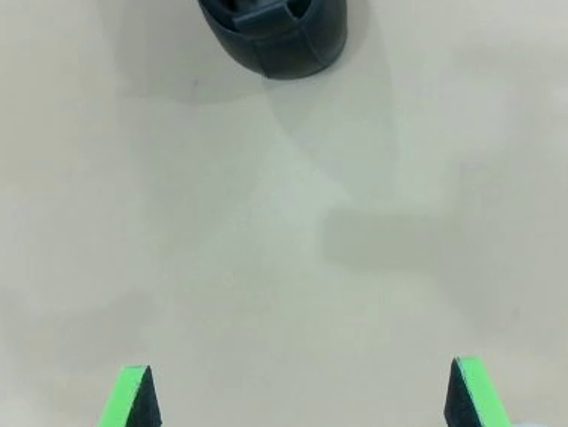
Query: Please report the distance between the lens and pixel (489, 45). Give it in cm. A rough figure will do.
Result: Roughly 30 centimetres.
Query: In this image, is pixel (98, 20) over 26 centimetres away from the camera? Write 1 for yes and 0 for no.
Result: 1
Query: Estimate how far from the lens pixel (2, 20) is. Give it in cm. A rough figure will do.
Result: Estimated at 35 centimetres.
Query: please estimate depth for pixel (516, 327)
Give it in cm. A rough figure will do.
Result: It's about 32 centimetres away.
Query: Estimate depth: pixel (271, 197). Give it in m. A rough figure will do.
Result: Maybe 0.33 metres.
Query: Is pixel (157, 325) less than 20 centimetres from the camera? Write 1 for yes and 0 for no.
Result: 0
